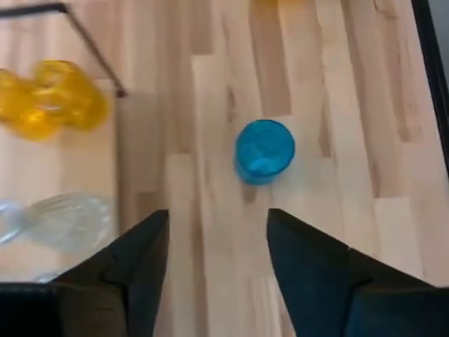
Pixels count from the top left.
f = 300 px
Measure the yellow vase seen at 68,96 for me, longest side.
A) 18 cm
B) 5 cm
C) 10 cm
C

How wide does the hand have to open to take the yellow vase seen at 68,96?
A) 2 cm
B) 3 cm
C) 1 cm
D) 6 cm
D

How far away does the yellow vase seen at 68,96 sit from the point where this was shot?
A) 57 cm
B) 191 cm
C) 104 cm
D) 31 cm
D

